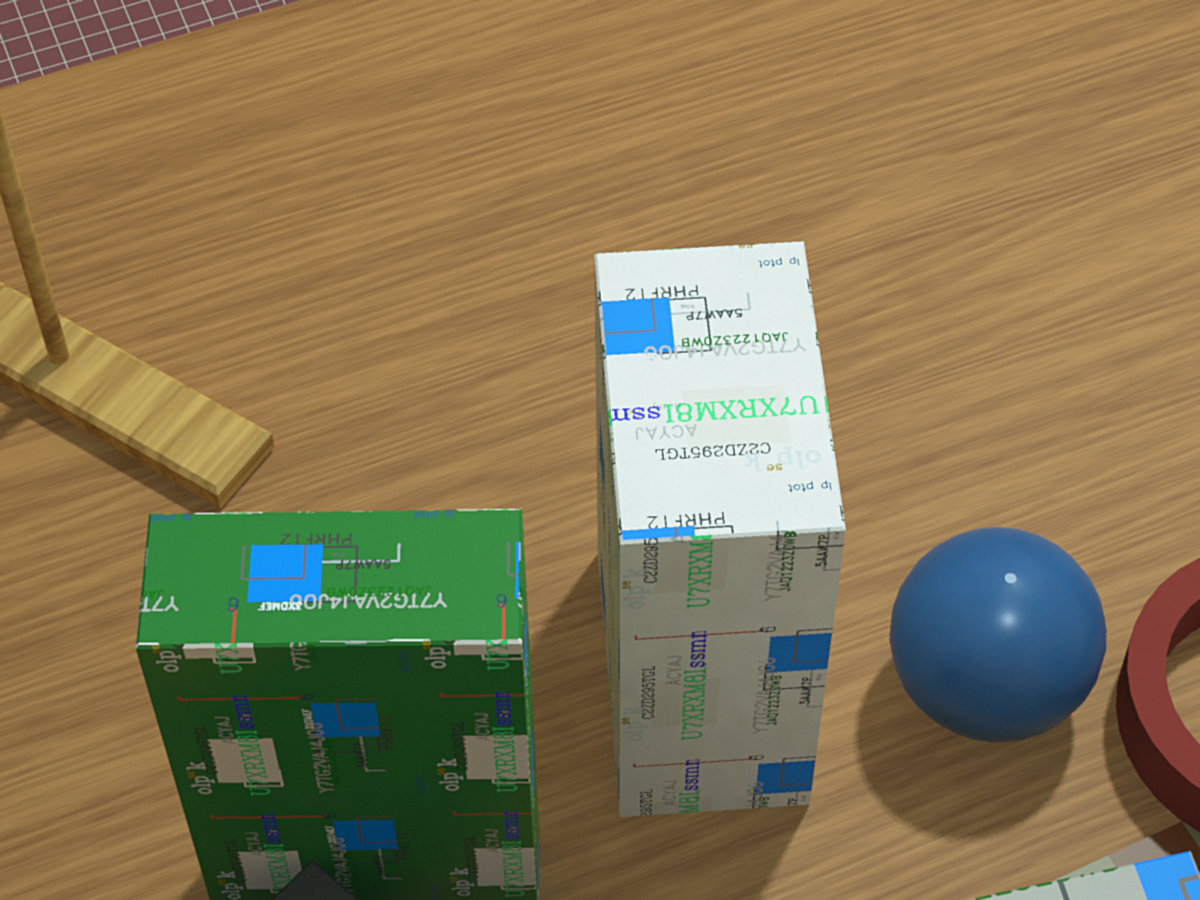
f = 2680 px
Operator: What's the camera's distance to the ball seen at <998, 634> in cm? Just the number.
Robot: 79.9
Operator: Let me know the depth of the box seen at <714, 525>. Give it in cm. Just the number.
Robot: 70.5
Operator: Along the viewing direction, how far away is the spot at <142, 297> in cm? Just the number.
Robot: 95.1
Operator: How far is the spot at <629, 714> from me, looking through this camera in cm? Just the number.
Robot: 78.0
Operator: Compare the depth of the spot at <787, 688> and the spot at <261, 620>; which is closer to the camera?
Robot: spot at <261, 620>
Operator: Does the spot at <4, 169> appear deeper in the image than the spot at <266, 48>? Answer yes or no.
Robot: no
